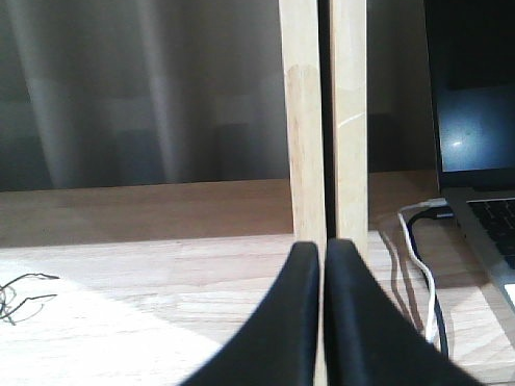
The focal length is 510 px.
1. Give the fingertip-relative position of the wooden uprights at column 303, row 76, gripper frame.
left by 0.3 in, then up by 0.5 in, then forward by 5.5 in
